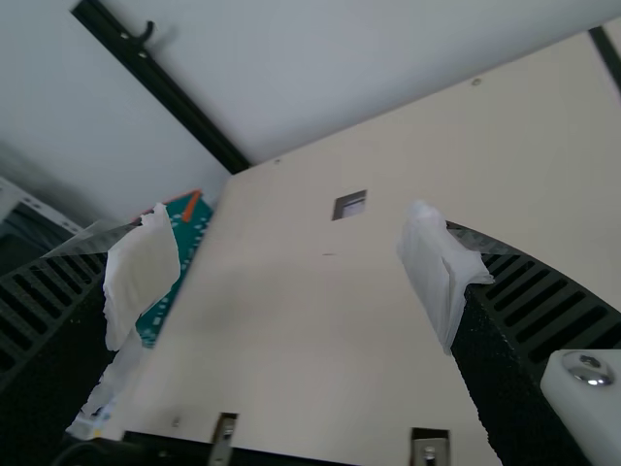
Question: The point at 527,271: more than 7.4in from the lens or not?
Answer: No.

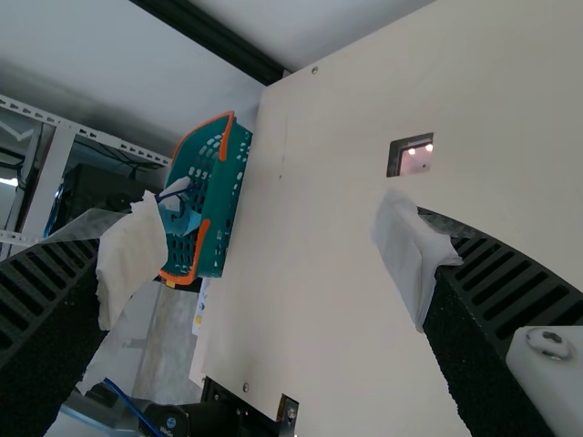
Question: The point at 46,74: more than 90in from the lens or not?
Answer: No.

